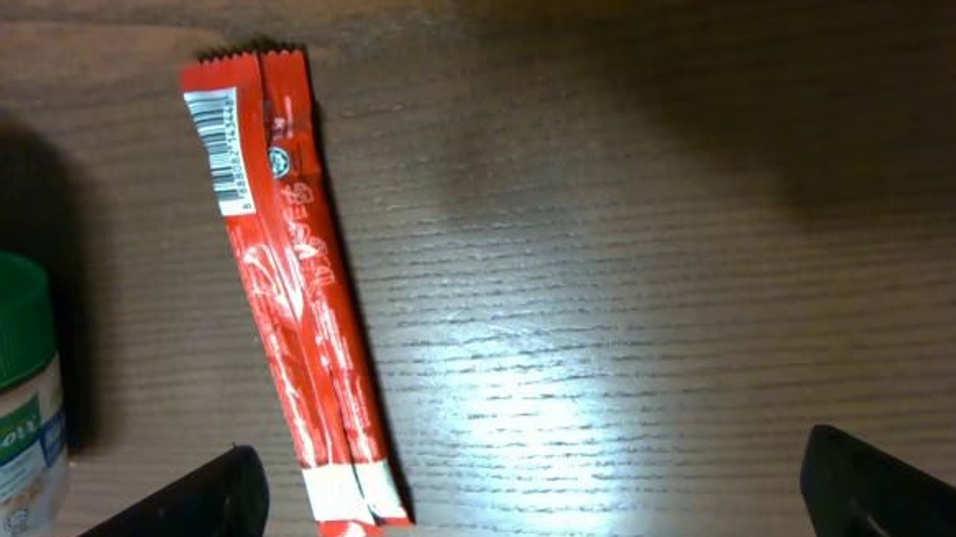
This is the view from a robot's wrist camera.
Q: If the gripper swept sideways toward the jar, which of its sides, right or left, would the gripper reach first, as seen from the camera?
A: Right.
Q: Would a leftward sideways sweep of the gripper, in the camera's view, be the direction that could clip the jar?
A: Yes.
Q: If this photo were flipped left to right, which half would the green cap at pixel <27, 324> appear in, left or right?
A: Right.
